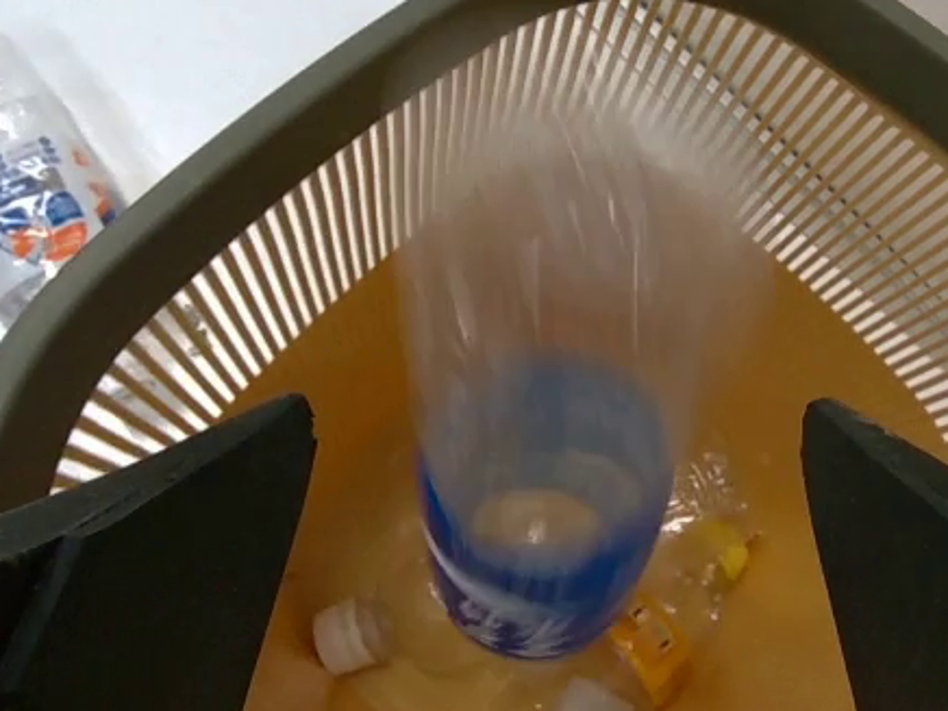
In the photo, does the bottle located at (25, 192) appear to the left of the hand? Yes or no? Yes
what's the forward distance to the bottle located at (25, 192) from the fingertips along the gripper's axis 0.209 m
